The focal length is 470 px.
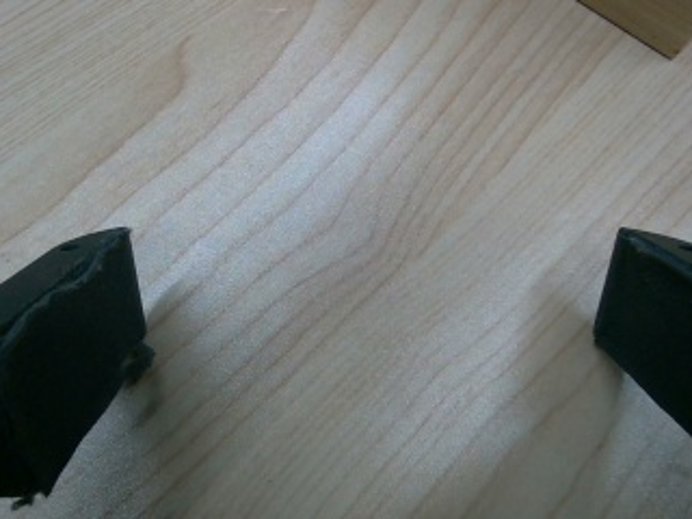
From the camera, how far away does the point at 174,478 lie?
8.4 cm

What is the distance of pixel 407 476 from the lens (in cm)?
8.5

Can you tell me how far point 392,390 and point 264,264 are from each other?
37mm

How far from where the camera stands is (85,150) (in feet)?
0.361

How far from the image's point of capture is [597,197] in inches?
4.27

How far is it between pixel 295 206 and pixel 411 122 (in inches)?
1.43

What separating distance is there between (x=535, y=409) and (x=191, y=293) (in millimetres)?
72

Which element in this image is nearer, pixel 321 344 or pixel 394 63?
pixel 321 344

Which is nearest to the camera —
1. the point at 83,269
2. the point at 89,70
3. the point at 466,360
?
the point at 83,269

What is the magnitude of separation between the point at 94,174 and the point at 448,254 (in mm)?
83

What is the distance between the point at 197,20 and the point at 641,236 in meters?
0.119

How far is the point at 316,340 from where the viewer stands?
0.094m

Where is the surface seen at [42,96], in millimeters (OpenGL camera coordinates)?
(-77, 41, -116)

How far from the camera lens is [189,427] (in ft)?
0.287

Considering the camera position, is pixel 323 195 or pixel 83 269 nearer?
pixel 83 269

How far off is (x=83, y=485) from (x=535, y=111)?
127mm

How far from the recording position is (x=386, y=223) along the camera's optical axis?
0.105m

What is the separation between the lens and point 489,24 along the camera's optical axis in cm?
12.8

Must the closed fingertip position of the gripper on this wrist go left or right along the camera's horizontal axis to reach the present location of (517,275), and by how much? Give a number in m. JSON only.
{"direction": "right", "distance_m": 0.029}

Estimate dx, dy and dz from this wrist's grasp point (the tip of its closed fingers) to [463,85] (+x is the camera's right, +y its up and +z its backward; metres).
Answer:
(0.023, 0.046, -0.008)

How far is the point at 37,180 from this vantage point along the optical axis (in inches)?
4.19

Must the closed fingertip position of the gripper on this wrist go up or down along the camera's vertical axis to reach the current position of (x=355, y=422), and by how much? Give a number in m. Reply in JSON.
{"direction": "down", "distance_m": 0.029}

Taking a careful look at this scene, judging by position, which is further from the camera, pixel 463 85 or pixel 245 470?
pixel 463 85

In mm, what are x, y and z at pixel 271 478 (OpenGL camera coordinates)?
(-14, -40, -84)

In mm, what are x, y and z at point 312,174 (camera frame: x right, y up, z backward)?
(-8, 20, -109)

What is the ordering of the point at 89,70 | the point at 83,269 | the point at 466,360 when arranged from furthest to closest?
the point at 89,70, the point at 466,360, the point at 83,269

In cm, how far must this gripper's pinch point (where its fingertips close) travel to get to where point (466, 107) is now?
4.6
